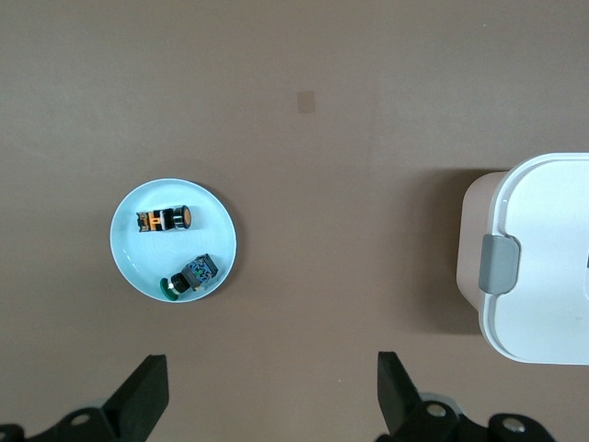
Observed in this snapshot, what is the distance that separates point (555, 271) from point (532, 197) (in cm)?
8.6

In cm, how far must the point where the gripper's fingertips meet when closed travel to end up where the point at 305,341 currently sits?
41.1

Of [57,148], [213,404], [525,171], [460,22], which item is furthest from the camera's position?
[213,404]

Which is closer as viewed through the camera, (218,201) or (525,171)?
(525,171)

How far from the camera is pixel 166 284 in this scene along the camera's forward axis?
514mm

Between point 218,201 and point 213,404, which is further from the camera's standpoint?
point 213,404

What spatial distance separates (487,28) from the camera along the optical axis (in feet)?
1.580

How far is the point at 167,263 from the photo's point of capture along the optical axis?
536 mm

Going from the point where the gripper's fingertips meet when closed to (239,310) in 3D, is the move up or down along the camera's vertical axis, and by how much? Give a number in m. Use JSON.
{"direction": "down", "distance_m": 0.070}

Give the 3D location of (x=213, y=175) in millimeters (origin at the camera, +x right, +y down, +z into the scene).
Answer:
(-121, -72, 518)

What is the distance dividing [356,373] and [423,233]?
0.245 metres

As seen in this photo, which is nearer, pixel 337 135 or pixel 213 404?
pixel 337 135

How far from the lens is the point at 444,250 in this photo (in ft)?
1.743

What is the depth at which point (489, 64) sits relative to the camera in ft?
1.604

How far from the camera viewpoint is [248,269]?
0.540m

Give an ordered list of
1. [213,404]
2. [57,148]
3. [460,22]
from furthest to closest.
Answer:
1. [213,404]
2. [57,148]
3. [460,22]

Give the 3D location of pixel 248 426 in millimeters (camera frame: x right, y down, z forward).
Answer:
(-81, 331, 582)

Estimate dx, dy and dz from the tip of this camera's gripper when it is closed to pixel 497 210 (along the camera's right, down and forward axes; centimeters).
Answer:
(22.2, -7.8, 21.0)

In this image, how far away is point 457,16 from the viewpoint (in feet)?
1.574

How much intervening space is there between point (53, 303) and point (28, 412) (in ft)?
0.647

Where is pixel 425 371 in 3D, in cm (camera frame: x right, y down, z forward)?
(20.4, 23.3, 56.3)

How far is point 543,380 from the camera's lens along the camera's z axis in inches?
22.16

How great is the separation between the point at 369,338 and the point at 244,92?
1.351 feet

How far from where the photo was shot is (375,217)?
525 mm

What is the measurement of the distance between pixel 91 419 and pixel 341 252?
17.72 inches

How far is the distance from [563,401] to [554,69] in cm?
50.8

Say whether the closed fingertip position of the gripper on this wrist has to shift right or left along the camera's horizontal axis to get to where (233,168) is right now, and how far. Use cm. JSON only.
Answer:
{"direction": "left", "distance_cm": 8.2}
